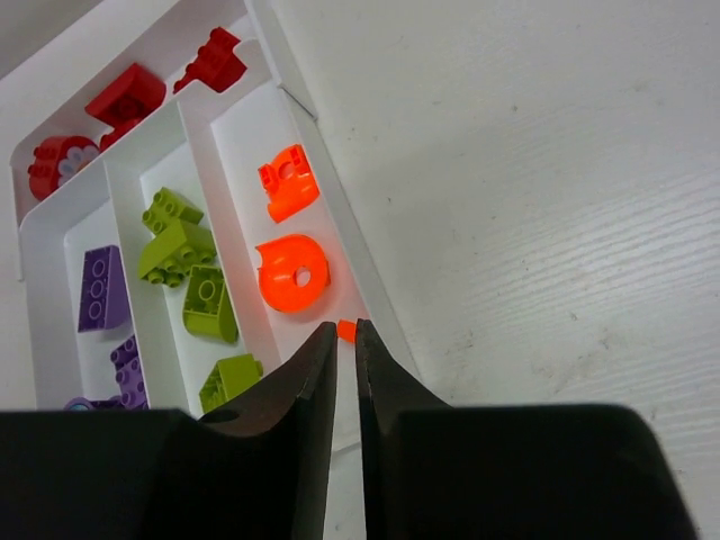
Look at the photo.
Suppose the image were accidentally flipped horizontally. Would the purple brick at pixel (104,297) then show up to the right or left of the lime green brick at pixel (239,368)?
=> right
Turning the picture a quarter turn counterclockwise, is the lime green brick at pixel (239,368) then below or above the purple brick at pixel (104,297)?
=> above
